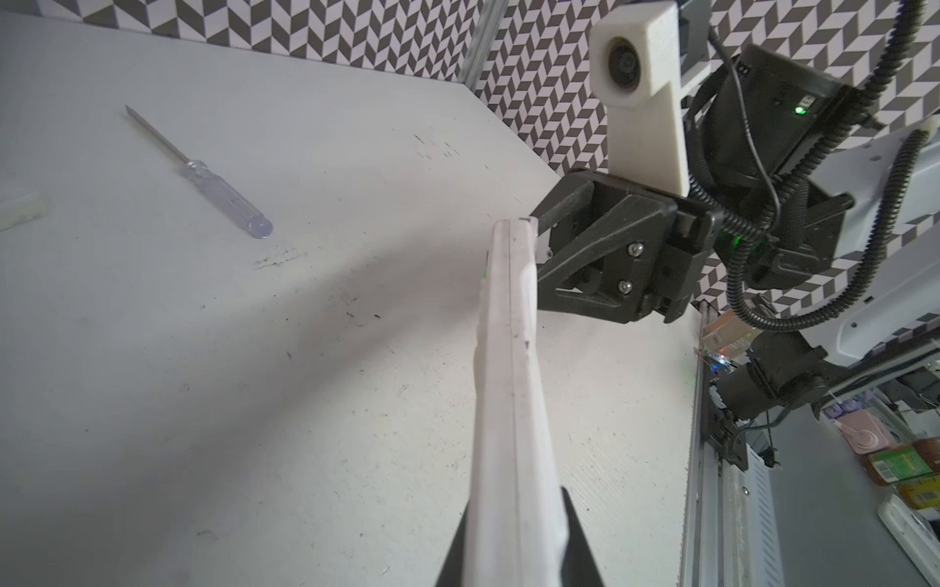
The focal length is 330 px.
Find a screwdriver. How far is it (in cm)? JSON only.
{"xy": [220, 192], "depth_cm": 26.2}
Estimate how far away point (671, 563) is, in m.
0.287
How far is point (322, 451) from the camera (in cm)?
19.9
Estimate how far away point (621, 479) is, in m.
0.313
